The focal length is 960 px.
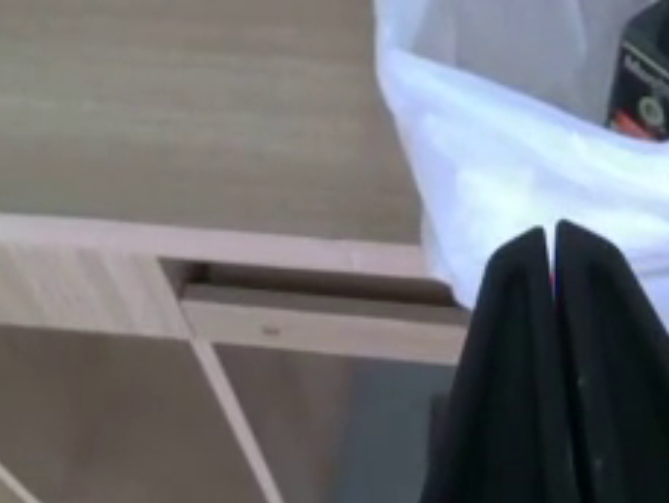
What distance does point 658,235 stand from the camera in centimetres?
42.2

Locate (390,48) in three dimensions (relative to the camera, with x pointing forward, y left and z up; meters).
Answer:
(0.473, -0.028, 0.099)

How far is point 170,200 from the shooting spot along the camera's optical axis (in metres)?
0.543

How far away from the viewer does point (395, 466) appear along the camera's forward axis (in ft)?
3.975

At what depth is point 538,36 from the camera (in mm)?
567

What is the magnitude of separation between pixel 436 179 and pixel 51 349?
2.318 ft

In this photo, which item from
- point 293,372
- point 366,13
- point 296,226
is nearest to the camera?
point 296,226

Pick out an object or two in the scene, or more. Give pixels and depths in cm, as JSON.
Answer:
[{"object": "shopping bag", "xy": [480, 127], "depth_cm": 44.0}]

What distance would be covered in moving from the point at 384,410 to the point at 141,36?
750mm

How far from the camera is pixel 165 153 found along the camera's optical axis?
0.564 metres

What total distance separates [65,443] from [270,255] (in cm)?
67.2

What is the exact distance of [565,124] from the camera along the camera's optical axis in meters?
0.412

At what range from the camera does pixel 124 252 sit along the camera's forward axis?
23.11 inches

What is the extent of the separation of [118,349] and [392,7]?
2.589 feet

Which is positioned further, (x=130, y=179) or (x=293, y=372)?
(x=293, y=372)

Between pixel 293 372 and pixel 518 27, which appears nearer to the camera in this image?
pixel 518 27

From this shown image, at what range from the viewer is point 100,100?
1.943 feet

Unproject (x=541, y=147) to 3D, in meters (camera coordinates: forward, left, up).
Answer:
(0.421, -0.093, 0.046)
